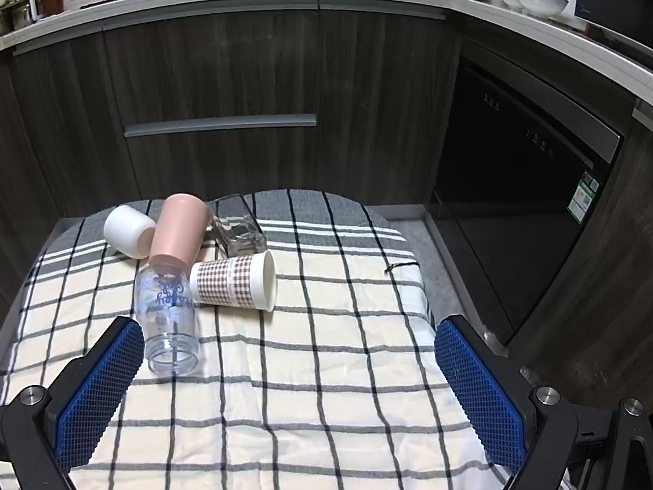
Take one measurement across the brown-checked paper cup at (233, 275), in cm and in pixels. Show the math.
True size ~ 5.8 cm
Opposite edges: (233, 257), (233, 307)
Size in the image = 307 - 257 = 50 px
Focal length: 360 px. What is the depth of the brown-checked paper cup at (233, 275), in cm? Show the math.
Distance = focal length * true size / size in the image = 360 * 5.8 / 50 = 41.8 cm
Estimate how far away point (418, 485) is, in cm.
25.5
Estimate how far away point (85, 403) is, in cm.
6.9
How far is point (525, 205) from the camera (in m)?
0.649
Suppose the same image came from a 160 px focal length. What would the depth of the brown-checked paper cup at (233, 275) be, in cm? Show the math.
Distance = focal length * true size / size in the image = 160 * 5.8 / 50 = 18.6 cm
